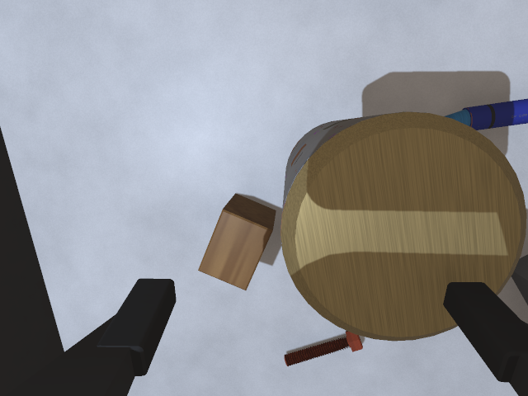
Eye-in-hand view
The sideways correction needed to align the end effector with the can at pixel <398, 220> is 24 millimetres right.
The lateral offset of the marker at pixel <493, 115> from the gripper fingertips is 110 millimetres right.
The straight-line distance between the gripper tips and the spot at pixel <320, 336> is 164 millimetres.
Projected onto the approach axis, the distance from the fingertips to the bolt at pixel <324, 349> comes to 102 millimetres.
